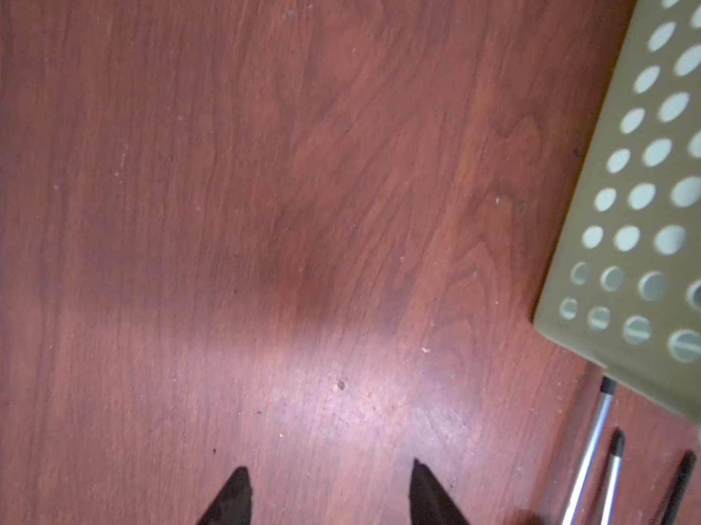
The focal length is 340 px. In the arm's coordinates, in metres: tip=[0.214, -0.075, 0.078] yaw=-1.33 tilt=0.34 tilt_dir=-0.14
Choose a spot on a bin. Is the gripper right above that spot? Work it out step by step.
Bin: pixel (673, 197)
Going straight down, the gripper lands at: (317, 372)
Offset right in the image ≈ 0.116 m
Offset up in the image ≈ 0.073 m
Image right, in the arm's axes = (cos(yaw), sin(yaw)) = (cos(-1.33), sin(-1.33)) = (0.238, -0.971)
Image up, in the arm's axes = (-sin(yaw), cos(yaw)) = (0.971, 0.238)
Move = offset right × image right + offset up × image up = 0.116 × (0.238, -0.971) + 0.073 × (0.971, 0.238) = (0.098, -0.095) m
Target = tip + move = (0.214, -0.075) + (0.098, -0.095) = (0.312, -0.170) m
Distance to move = √(0.098² + (-0.095)²) = 0.136 m
Lined up (within 0.02 m)? 0.136 ≥ 0.02, so no
